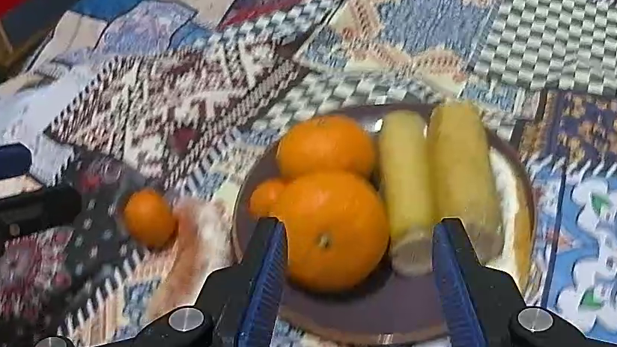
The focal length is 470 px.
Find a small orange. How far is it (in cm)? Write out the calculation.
Location: (329, 142)
Opposite edges: (277, 148), (374, 146)
Size in the image = √((374 - 277)² + (148 - 146)²) = 97 px
Actual size ≈ 6.3 cm
Distance from the camera = focal length · actual size / size in the image = 470 · 6.3 / 97 = 30.5 cm
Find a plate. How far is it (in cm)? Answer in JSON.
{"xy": [391, 309], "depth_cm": 24.5}
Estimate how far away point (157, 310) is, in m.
0.245
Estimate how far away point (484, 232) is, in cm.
22.6
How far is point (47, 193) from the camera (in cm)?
16.6
